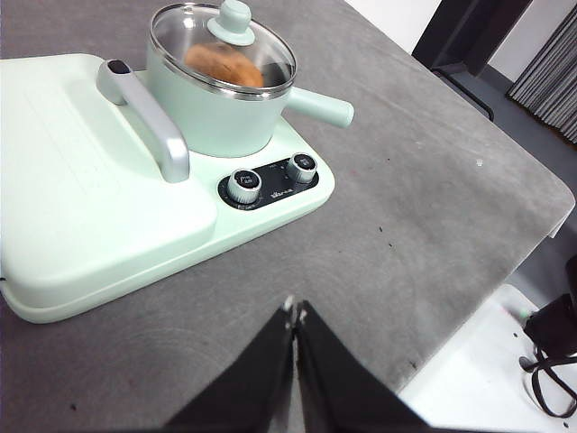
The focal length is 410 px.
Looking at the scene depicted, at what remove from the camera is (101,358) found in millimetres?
335

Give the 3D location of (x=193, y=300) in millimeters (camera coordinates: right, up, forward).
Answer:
(-98, -81, 393)

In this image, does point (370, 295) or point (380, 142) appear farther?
point (380, 142)

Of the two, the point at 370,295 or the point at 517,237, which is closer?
the point at 370,295

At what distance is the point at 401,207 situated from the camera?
1.973 ft

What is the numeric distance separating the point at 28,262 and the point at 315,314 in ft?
0.838

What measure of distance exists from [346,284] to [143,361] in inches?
9.03

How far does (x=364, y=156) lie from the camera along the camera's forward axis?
651 millimetres

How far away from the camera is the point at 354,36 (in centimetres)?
94.2

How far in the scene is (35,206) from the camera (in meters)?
0.308

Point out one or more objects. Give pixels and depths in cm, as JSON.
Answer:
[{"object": "flat griddle cover", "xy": [82, 172], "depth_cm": 34.0}, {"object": "grey bench", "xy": [406, 207], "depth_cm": 60.3}, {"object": "lid", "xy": [223, 46], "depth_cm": 42.2}]

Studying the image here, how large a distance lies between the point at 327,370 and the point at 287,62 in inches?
17.01

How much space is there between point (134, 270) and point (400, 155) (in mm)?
496

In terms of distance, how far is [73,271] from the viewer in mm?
290

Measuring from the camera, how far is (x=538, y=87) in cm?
306.4

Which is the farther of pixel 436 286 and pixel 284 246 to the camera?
pixel 436 286

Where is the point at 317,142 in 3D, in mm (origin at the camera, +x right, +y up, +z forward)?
(35, 114, 631)

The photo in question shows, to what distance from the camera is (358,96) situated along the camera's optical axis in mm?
767
